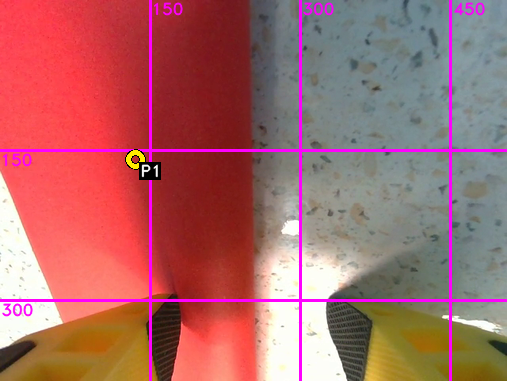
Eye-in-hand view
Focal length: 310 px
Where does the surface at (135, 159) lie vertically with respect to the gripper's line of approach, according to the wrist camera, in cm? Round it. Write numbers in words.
four centimetres up
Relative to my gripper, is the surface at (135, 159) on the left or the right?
left
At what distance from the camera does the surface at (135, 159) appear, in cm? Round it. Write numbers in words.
eight centimetres
